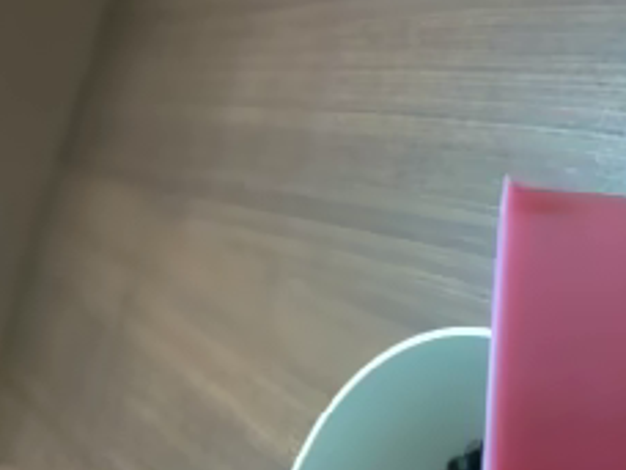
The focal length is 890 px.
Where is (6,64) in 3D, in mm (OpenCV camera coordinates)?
(-274, -154, 920)

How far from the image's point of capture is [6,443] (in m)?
0.879

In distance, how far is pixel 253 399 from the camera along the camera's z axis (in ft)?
1.798

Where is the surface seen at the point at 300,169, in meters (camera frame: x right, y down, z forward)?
(-0.005, -0.040, 0.575)

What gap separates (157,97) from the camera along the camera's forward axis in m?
0.790

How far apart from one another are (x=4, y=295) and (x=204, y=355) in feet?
1.304

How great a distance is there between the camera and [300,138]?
585mm

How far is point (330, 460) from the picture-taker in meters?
0.314

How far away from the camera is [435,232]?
45.0cm

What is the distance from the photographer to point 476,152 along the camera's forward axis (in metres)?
0.440

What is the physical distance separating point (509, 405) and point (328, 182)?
0.435 meters

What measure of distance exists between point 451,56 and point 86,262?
0.452 m

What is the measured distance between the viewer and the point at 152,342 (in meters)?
0.680

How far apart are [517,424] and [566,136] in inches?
11.89

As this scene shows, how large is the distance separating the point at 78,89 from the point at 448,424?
28.42 inches

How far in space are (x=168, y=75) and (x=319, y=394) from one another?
1.232 feet

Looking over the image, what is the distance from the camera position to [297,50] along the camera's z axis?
617 mm

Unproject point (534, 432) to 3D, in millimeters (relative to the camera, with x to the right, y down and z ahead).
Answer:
(29, 26, 112)
